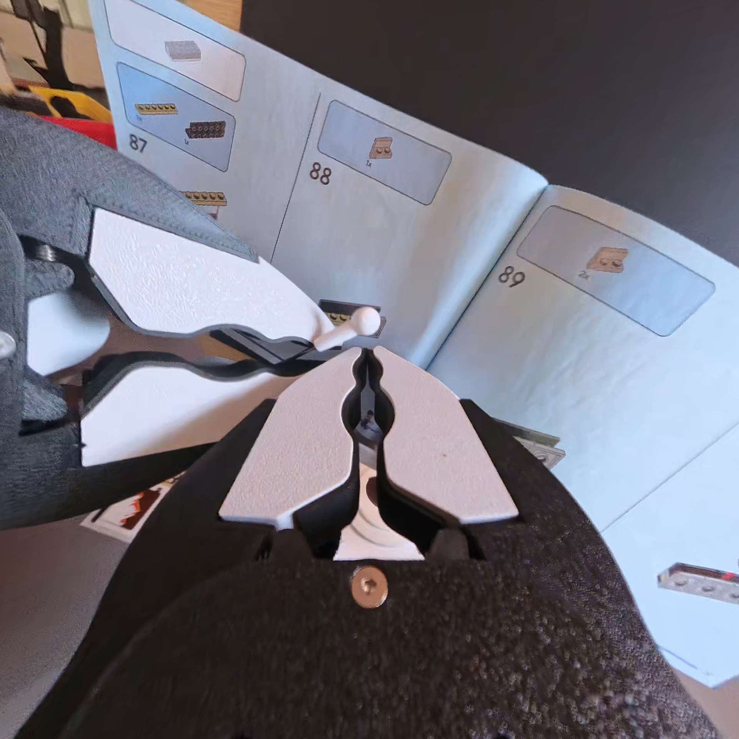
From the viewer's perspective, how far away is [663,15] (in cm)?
8.9

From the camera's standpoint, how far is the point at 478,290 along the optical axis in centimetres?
12.2

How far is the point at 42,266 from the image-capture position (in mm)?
67

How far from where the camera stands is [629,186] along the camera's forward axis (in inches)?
3.86

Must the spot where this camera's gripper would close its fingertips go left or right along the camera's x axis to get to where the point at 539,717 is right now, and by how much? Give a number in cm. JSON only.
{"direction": "right", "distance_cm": 2.1}

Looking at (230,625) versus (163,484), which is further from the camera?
(163,484)

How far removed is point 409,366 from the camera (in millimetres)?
112

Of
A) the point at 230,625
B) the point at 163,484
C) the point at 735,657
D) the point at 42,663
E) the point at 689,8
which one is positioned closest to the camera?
the point at 230,625

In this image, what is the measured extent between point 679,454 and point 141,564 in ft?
0.484

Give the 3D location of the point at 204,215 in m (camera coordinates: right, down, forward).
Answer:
(-0.047, -0.044, 0.088)

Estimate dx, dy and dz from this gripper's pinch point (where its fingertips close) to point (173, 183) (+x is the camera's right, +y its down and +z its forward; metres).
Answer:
(-0.093, -0.080, 0.003)

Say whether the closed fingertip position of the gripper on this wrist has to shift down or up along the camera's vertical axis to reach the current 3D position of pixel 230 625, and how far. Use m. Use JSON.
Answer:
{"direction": "down", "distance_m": 0.046}

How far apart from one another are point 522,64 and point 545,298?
0.270 ft

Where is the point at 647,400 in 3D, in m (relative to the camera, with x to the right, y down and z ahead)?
(0.087, 0.010, 0.097)

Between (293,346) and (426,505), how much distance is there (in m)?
0.081

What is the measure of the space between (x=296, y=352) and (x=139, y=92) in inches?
5.25

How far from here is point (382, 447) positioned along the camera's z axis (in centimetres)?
7.9

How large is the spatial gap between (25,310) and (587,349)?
0.483 ft

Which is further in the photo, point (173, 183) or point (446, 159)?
point (173, 183)

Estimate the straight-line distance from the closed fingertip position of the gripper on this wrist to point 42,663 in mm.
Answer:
278

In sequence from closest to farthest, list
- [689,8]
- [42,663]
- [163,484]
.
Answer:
[689,8]
[42,663]
[163,484]

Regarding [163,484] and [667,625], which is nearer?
[667,625]

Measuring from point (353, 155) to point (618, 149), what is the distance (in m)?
0.090

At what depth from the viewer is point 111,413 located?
0.269ft

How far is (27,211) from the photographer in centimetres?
6.4

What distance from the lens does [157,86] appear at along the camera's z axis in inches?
5.22

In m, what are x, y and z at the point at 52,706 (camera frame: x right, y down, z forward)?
(-0.042, 0.045, 0.041)
